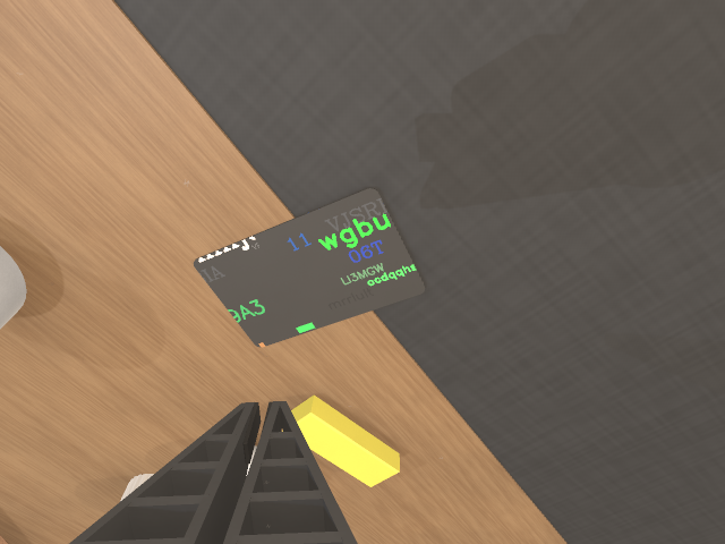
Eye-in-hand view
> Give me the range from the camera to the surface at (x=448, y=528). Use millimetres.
approximately 322 mm
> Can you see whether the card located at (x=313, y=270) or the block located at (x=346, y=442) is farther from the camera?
the block
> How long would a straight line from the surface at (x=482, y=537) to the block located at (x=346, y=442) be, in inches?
approximately 5.4 in
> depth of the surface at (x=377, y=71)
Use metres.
approximately 0.169 m
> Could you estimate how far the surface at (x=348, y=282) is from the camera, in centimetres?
approximately 21.6 cm
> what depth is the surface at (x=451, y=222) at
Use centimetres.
approximately 19.9 cm
